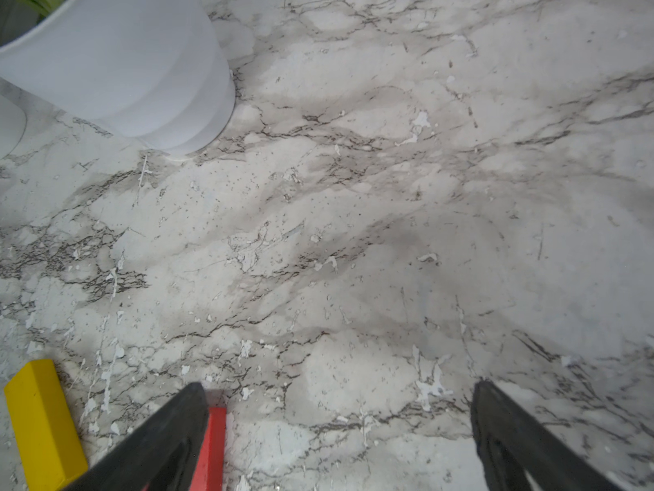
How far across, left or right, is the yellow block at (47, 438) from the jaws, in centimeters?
Left: 19.7 centimeters

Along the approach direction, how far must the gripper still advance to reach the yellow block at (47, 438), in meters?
Roughly 0.050 meters

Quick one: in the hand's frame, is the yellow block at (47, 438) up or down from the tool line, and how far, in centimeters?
Down: 10.9 centimeters

